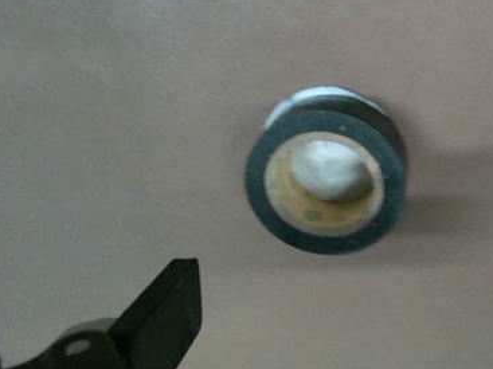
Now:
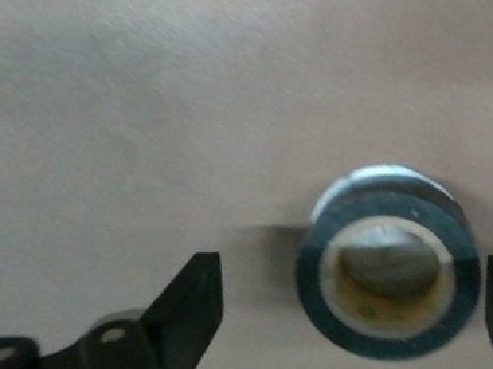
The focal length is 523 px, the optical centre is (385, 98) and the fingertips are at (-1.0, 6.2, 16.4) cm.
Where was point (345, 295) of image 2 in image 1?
[292, 201]
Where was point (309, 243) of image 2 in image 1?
[253, 157]
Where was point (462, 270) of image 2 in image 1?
[389, 176]
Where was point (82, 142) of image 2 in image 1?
[53, 78]
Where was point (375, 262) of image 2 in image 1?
[321, 172]
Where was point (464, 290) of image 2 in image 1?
[391, 193]
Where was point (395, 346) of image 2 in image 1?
[336, 242]
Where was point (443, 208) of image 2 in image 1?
[370, 123]
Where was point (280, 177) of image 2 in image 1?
[229, 101]
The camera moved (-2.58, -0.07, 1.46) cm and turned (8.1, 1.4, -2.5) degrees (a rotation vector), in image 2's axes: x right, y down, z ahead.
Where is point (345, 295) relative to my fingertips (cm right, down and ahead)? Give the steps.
Same point in image 1: (292, 201)
Lens distortion: small
With the camera's turn undone = (292, 201) rotated by (-8.1, -1.4, 2.5) degrees = (269, 277)
Shift in x = 269 - 345 = -76 px
Pixels from centre = 269 - 385 = -116 px
Depth = (focal length * move right - pixels from centre * move ahead) / shift = (523 * (-2.58) - (-116) * 1.46) / (-76) = (-1349.34 - (-169.36)) / (-76) = -1179.98 / (-76) = 15.5 cm
Right of the camera = (x - centre x) * depth / focal length = (345 - 385) * 15.5 / 523 = -1.2 cm
Down from the camera = (y - centre y) * depth / focal length = (295 - 98) * 15.5 / 523 = 5.8 cm
Offset = (right, down, depth) - fingertips = (-1.2, 5.8, 15.5) - (-1.0, 6.2, 16.4) = (-0.2, -0.4, -0.9) cm
Would closing now pinch that exact spot? yes
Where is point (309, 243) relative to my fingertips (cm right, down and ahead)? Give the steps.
Same point in image 1: (253, 157)
Lens distortion: small
With the camera's turn undone = (253, 157) rotated by (-8.1, -1.4, 2.5) degrees = (232, 228)
Shift in x = 232 - 309 = -77 px
Pixels from centre = 232 - 385 = -153 px
Depth = (focal length * move right - pixels from centre * move ahead) / shift = (523 * (-2.58) - (-153) * 1.46) / (-77) = (-1349.34 - (-223.38)) / (-77) = -1125.96 / (-77) = 14.6 cm
Right of the camera = (x - centre x) * depth / focal length = (309 - 385) * 14.6 / 523 = -2.1 cm
Down from the camera = (y - centre y) * depth / focal length = (243 - 98) * 14.6 / 523 = 4.0 cm
Offset = (right, down, depth) - fingertips = (-2.1, 4.0, 14.6) - (-1.0, 6.2, 16.4) = (-1.1, -2.2, -1.8) cm
Would closing now pinch that exact spot? no
